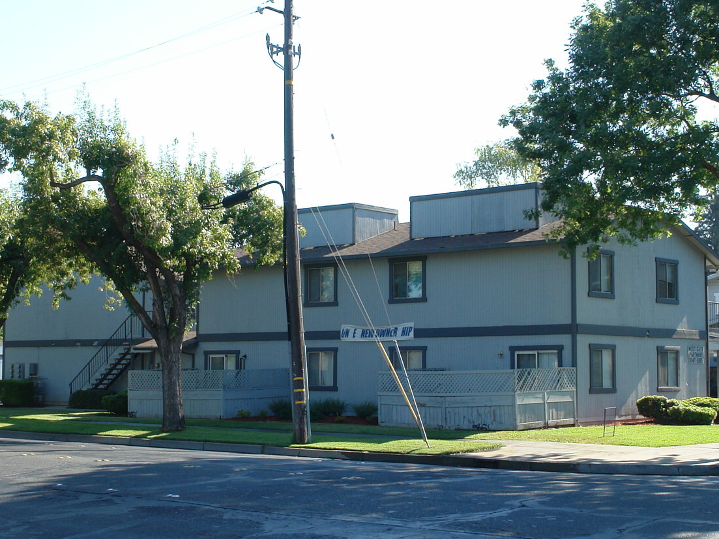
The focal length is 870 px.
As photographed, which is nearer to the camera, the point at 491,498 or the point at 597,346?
the point at 491,498

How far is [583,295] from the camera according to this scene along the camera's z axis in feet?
85.5

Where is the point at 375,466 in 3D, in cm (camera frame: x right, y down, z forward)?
(29, 368, 1617)

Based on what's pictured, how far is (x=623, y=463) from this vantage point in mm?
15961

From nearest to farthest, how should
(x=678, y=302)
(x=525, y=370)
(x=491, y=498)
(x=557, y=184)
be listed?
(x=491, y=498) → (x=557, y=184) → (x=525, y=370) → (x=678, y=302)

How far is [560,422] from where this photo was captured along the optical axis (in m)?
25.1

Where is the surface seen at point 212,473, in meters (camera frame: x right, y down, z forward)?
(-2.47, 3.41, 14.51)

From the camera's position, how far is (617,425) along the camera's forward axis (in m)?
25.8

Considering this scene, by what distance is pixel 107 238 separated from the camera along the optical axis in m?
23.7

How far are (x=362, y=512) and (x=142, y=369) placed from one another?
85.4 ft

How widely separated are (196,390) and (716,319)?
3038 cm

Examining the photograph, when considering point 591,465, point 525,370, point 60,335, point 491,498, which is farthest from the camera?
point 60,335

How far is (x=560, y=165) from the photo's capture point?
66.9 ft

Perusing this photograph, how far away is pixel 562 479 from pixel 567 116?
999cm

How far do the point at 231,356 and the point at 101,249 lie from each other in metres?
10.2

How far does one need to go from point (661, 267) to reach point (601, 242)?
5.86 meters

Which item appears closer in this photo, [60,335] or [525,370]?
[525,370]

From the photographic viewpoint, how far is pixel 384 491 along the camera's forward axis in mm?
12394

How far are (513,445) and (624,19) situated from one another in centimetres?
1013

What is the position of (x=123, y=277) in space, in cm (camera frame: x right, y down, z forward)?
(-648, 21, 2381)

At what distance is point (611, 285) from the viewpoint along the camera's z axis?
90.1 feet

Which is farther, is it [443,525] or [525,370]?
[525,370]

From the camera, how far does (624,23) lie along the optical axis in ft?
65.4
